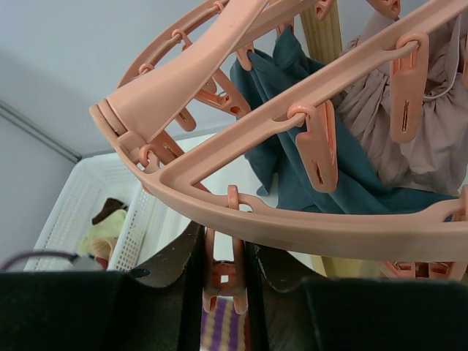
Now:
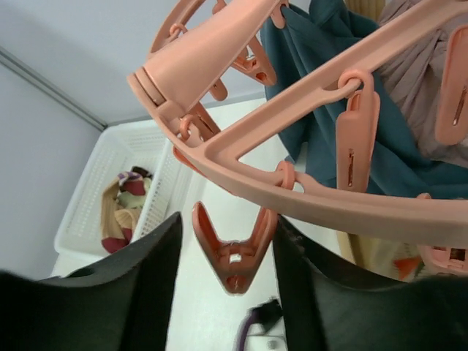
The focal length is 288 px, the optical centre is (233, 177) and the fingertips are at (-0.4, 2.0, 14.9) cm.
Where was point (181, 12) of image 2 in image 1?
[151, 54]
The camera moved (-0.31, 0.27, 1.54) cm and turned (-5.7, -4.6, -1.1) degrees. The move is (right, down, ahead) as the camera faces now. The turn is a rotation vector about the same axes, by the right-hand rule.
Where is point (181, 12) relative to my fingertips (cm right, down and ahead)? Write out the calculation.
Match in image 1: (151, 54)
Lens distortion: too large to triangulate
Estimated depth: about 19.7 cm
Right of the camera: about -3.6 cm
Down from the camera: about -11.5 cm
Offset = (right, down, depth) - fingertips = (-3.6, -11.5, 19.7) - (-0.4, 2.0, 14.9) = (-3.2, -13.5, 4.8) cm
Between the fingers? no
